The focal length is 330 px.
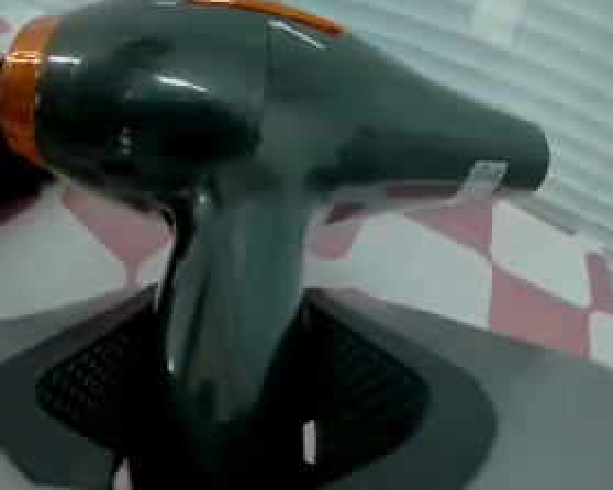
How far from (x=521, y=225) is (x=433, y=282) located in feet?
0.378

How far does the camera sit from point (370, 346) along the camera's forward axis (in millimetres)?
87

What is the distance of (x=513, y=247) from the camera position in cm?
24.7

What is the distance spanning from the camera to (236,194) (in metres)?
0.093

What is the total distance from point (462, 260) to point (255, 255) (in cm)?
18.1

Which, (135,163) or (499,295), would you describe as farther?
(499,295)

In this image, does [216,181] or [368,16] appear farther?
[368,16]

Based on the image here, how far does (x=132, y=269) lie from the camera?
172 millimetres

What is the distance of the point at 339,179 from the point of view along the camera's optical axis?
105 mm

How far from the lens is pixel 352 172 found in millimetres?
106

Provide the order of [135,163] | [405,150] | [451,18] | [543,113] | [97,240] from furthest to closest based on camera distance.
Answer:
[543,113], [451,18], [97,240], [405,150], [135,163]

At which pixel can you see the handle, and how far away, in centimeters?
(214, 326), 9.1 centimeters

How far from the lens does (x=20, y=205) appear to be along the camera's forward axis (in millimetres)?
170

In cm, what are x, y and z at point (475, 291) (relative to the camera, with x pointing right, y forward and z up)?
(10.7, 21.7, -3.3)

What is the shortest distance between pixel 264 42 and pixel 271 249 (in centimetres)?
6.1

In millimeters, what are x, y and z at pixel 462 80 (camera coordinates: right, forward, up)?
(130, 238, 122)

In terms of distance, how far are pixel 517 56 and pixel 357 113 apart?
0.671 feet

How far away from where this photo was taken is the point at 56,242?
0.165 meters
